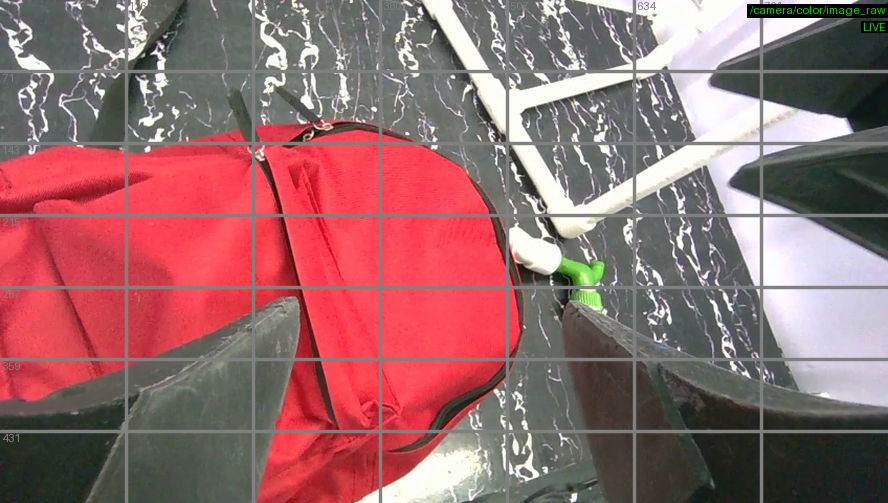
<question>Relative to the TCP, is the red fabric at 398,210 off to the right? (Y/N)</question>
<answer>N</answer>
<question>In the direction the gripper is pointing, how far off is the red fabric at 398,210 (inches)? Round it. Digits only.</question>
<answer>8</answer>
